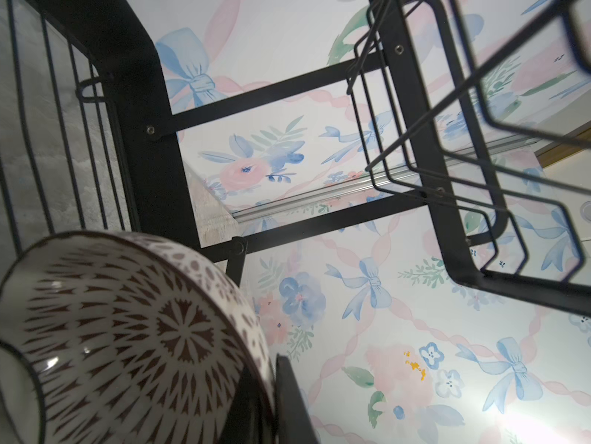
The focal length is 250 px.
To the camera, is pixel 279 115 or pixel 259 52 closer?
pixel 259 52

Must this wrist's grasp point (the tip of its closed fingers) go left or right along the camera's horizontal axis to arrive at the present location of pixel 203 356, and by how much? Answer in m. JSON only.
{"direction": "left", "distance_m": 0.035}

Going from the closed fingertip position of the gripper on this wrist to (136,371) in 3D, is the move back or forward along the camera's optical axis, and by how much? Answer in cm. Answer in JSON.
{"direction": "forward", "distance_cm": 2.2}

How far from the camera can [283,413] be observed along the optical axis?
0.065m

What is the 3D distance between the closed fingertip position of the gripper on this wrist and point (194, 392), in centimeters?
5.0

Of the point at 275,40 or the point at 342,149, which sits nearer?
the point at 275,40

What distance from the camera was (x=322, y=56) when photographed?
32.4 centimetres

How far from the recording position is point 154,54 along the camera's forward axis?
0.166 m

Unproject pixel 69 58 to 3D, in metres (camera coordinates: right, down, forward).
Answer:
(-0.154, -0.104, 0.153)

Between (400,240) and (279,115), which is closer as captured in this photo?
(279,115)

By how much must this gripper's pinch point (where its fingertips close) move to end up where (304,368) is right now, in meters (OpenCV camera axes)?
(0.033, 0.326, 0.592)

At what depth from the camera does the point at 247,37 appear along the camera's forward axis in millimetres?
261

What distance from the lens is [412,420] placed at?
0.661m

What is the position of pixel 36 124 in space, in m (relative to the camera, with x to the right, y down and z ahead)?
(-0.147, -0.052, 0.124)

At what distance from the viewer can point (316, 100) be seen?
1.307ft

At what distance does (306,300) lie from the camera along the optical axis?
72.6cm

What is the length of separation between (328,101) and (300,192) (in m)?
0.345

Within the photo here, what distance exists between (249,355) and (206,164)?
430mm

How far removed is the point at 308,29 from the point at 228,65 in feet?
0.321

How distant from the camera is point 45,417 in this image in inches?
3.71

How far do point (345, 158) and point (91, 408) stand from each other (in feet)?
1.989

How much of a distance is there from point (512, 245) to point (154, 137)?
0.924 meters

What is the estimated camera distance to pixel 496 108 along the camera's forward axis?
63.5 centimetres

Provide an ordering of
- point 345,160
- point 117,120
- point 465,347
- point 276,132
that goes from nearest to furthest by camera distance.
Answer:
point 117,120 → point 276,132 → point 345,160 → point 465,347

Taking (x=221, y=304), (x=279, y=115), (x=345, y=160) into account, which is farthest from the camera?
(x=345, y=160)

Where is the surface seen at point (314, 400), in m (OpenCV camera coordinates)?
(0.046, 0.449, 0.668)

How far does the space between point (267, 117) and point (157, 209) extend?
0.911 feet
